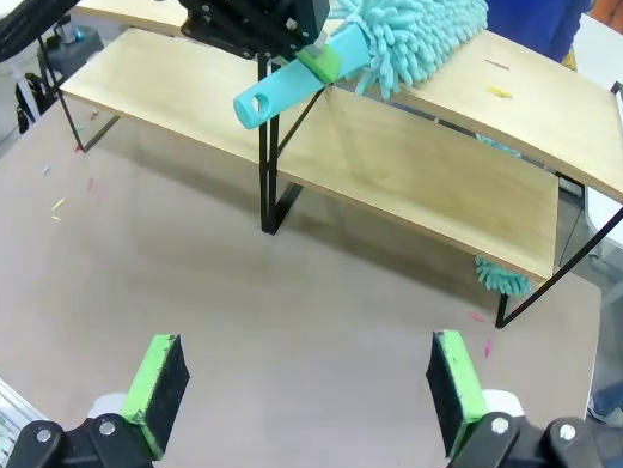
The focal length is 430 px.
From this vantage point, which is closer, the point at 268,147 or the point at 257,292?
the point at 268,147

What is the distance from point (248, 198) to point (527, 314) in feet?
1.688

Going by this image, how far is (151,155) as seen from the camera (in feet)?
2.494

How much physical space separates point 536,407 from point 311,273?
1.370ft

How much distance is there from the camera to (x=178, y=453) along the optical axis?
0.507 m

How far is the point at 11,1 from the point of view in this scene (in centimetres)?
105.9

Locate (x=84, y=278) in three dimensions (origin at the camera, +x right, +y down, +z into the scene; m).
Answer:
(-0.360, 0.072, 0.621)

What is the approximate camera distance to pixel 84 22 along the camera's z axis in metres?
2.020

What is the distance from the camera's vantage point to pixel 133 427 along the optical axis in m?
0.094

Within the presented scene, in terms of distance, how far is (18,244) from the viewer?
635 mm

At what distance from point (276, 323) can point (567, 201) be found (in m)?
1.757

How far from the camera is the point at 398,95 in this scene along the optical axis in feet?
1.288

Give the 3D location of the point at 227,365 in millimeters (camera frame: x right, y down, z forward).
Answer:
(-116, 184, 579)

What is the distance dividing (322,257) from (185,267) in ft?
0.701

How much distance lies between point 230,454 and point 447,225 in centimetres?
41.1

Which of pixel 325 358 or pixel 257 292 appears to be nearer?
pixel 325 358

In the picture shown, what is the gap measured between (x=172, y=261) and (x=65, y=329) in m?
0.204

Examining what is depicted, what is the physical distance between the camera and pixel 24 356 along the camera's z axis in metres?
0.542

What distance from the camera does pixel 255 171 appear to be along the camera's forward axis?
0.759m

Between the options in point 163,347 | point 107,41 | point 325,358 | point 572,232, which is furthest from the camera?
point 107,41

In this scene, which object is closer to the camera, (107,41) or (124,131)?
(124,131)

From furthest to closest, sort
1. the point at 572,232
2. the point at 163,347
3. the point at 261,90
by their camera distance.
1. the point at 572,232
2. the point at 261,90
3. the point at 163,347

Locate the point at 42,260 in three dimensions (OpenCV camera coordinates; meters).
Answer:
(-0.449, 0.046, 0.627)
